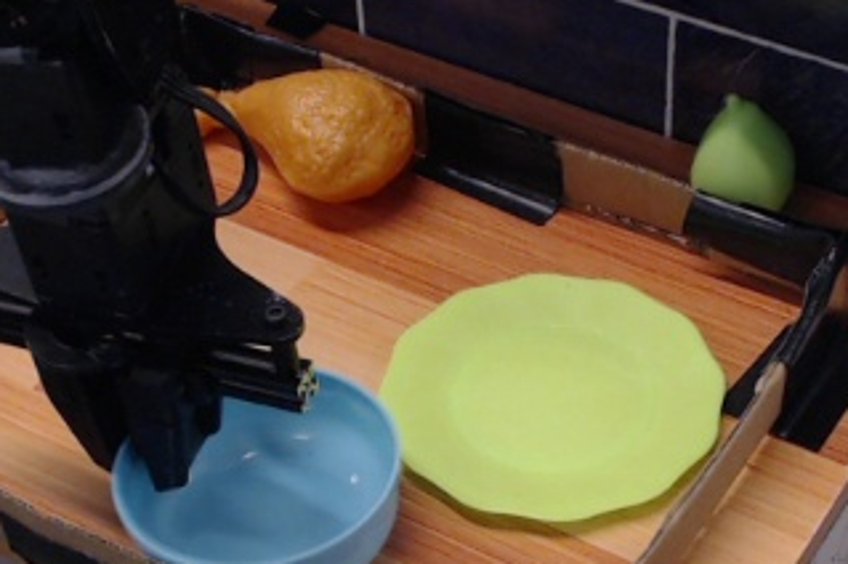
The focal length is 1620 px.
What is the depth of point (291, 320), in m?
0.389
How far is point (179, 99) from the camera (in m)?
0.385
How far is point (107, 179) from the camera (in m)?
0.356
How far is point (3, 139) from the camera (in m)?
0.350
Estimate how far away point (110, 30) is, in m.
0.331
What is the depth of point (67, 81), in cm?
33.5
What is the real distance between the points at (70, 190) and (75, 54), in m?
0.033
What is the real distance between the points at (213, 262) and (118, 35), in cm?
7.8
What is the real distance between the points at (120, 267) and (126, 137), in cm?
3.1
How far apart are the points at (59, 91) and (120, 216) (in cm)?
3.9
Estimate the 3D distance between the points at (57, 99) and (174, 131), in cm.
4.8
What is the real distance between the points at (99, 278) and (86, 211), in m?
0.028
